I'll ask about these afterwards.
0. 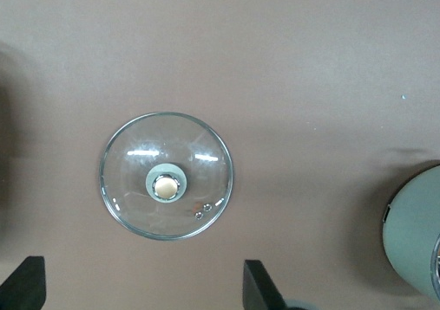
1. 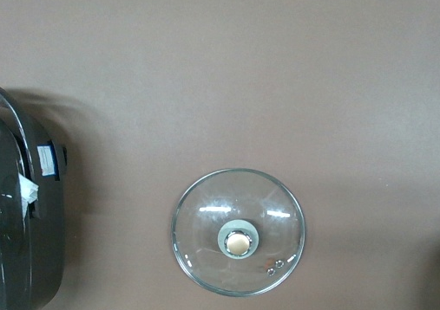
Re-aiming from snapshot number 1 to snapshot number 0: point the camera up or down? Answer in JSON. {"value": "down"}
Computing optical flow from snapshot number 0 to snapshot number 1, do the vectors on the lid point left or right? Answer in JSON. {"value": "right"}
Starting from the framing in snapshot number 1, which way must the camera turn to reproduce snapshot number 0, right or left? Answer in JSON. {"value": "right"}
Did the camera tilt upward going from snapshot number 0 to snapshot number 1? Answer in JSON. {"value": "yes"}
